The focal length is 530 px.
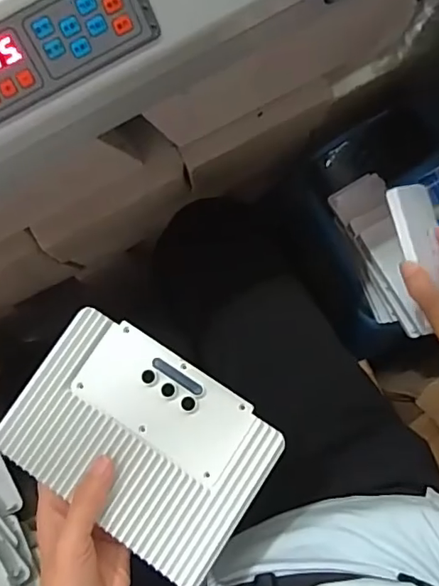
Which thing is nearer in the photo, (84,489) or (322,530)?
(84,489)

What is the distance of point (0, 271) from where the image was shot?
0.69 m

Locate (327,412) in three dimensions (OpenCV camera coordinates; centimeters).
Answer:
(10.8, 12.1, 52.9)

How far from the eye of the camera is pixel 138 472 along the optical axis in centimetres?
38.0

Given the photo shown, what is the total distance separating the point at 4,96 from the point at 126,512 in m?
0.28

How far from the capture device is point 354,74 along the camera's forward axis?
741 millimetres

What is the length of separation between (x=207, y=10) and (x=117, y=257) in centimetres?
53.7

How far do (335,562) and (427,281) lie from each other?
10.14 inches

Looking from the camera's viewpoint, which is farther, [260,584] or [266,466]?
[260,584]

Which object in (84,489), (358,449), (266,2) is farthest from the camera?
(358,449)

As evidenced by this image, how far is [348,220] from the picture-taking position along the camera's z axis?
0.65 meters

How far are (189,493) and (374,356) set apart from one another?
1.742 ft

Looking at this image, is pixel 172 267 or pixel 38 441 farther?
pixel 172 267

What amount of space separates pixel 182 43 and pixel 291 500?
16.23 inches

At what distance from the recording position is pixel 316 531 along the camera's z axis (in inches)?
17.52

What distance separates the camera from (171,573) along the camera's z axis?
0.36 meters

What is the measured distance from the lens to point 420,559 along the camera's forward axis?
424 mm

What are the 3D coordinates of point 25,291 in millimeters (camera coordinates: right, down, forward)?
(-281, -1, 746)

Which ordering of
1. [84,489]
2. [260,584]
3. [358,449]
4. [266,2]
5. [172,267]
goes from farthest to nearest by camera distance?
1. [172,267]
2. [358,449]
3. [260,584]
4. [84,489]
5. [266,2]

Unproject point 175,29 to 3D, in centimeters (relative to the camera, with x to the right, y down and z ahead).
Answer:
(-2.5, -14.8, 30.3)

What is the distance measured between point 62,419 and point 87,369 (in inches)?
1.64

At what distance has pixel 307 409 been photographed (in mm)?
530

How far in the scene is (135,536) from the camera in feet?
1.21
